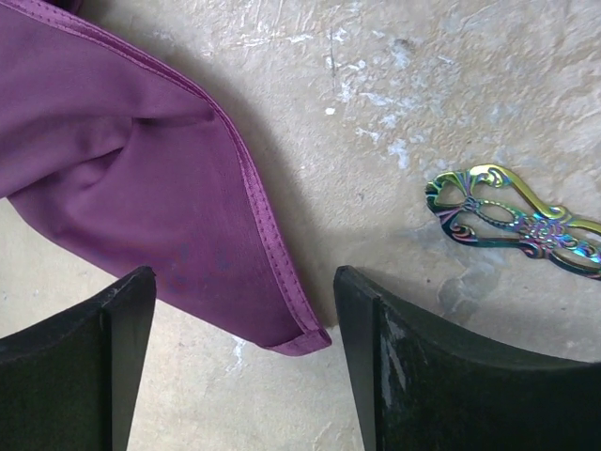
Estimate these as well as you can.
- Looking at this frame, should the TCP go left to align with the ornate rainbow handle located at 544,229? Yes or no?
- no
